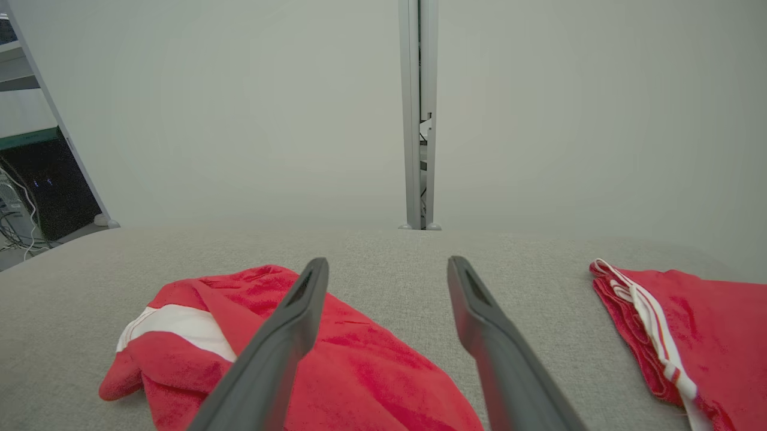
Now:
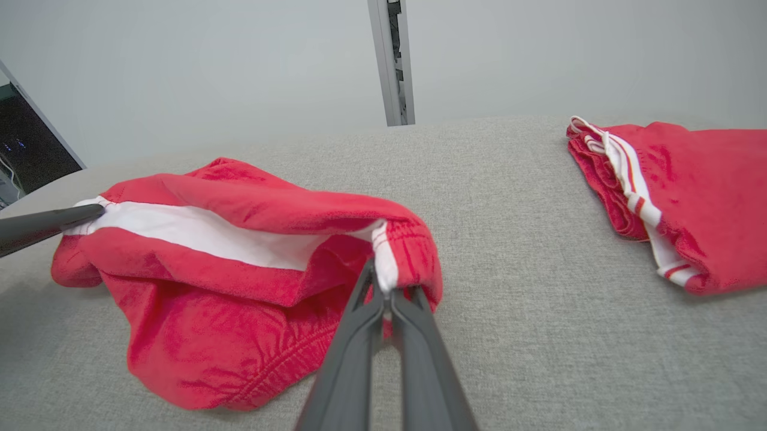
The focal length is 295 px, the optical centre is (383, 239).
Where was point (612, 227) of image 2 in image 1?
[647, 387]
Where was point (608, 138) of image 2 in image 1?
[635, 290]
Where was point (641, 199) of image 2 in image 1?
[677, 369]
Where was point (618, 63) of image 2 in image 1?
[622, 187]
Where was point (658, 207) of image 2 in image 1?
[692, 378]
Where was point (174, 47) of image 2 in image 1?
[222, 128]
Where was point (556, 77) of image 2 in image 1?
[565, 193]
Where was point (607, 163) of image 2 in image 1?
[637, 316]
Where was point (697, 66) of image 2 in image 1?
[695, 196]
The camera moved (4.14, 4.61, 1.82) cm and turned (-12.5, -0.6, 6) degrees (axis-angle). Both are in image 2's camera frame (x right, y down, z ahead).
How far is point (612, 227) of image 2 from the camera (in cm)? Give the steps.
Same point in image 1: (647, 387)
Lens distortion: too large to triangulate
Depth ≈ 19.4 cm
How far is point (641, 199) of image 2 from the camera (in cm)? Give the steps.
Same point in image 1: (677, 369)
Lens distortion: too large to triangulate
Depth ≈ 16.8 cm
